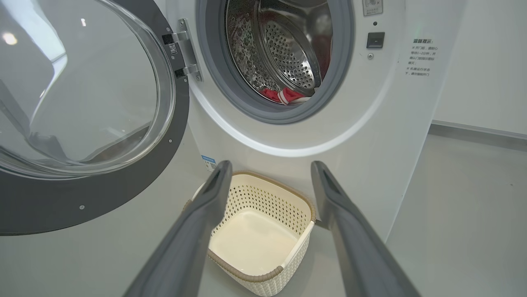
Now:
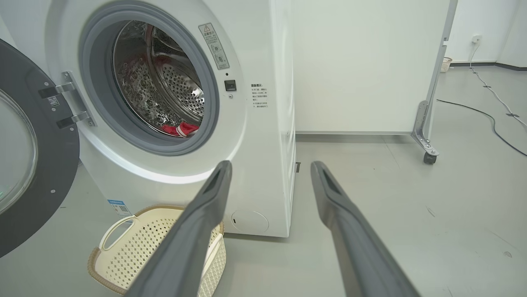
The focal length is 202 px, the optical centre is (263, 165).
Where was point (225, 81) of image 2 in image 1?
[369, 34]
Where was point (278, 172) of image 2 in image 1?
[406, 166]
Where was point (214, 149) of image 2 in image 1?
[326, 123]
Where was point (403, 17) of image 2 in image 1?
out of view
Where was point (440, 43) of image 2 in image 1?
out of view
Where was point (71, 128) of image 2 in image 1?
[185, 80]
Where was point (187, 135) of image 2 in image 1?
[289, 103]
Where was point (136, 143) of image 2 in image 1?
[238, 104]
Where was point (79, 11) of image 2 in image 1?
out of view
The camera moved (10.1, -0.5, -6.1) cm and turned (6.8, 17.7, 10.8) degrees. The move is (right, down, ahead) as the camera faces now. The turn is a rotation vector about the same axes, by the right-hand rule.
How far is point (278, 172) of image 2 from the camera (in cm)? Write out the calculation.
Same point in image 1: (406, 166)
Lens distortion: small
Without the rotation = (406, 166) rotated by (-6.8, -17.7, -10.8) degrees = (328, 171)
Disparity in x = 328 - 278 = 50 px
Pixels from centre = 328 - 263 = 65 px
Depth = (focal length * move right - pixels from centre * move ahead) / disparity = (202 * 10.1 - 65 * (-6.1)) / 50 = (2040.2 - (-396.5)) / 50 = 2436.7 / 50 = 48.7 cm
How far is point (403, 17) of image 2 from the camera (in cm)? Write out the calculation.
Same point in image 1: out of view, so can't triangulate
Estimated depth: about 74.2 cm
